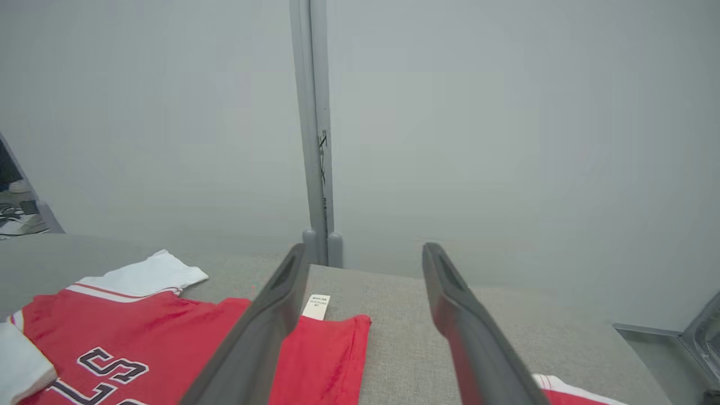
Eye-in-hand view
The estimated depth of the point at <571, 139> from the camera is 19.7 inches.
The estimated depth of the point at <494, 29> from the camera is 17.7 inches.
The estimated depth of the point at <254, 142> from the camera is 25.2 inches.
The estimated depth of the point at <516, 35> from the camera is 17.6 inches.
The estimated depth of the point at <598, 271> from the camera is 24.0 inches.
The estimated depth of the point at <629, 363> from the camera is 10.9 inches.
